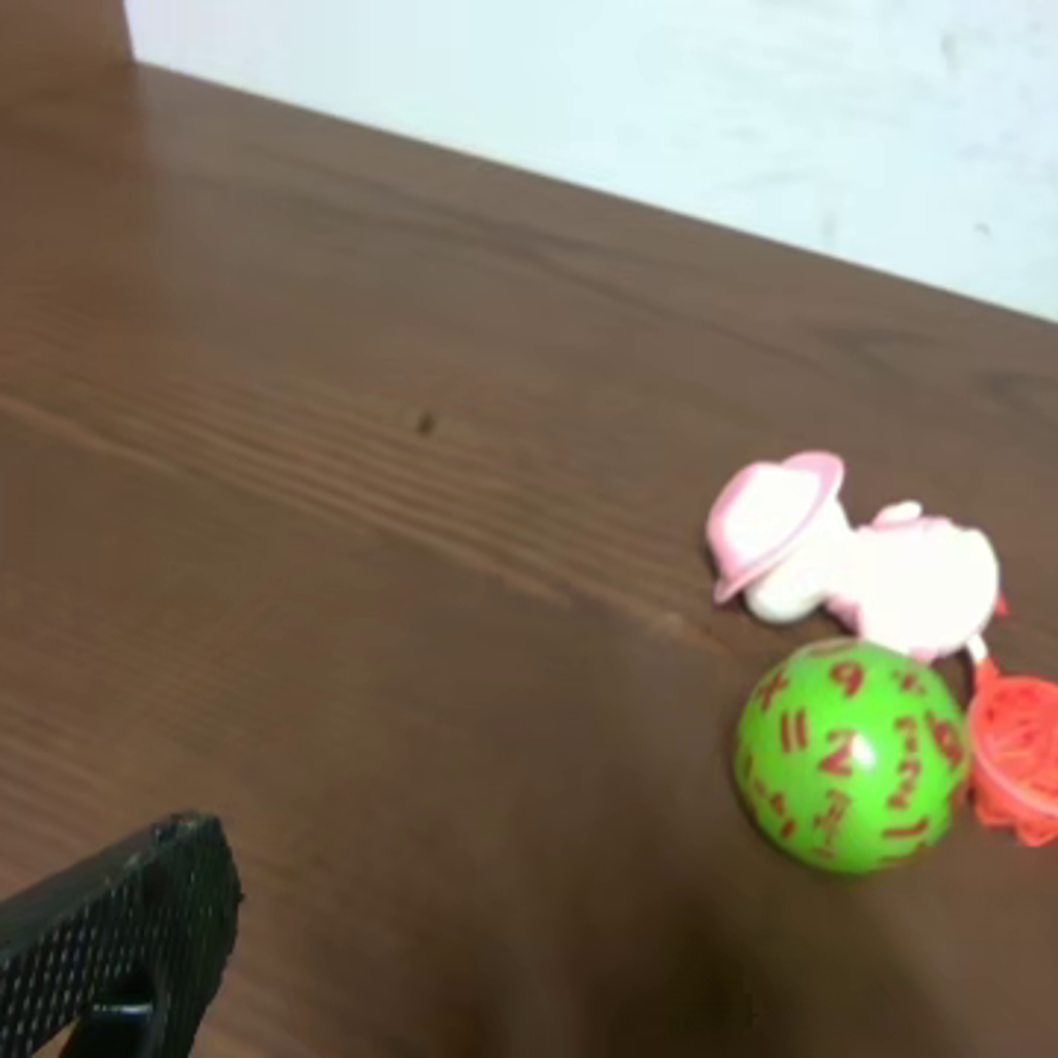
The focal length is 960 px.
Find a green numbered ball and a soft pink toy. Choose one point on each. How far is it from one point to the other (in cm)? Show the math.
Green numbered ball: pixel (850, 730), depth ≈ 24.8 cm
Soft pink toy: pixel (903, 571), depth ≈ 33.5 cm
Offset across the image ≈ 5.1 cm
Depth offset = 33.5 − 24.8 = 8.7 cm
Distance = √(offset across the image² + depth offset²) = √(5.1² + 8.7²) = 10.1 cm
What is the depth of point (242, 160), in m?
0.568
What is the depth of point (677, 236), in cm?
58.5
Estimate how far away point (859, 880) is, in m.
0.285
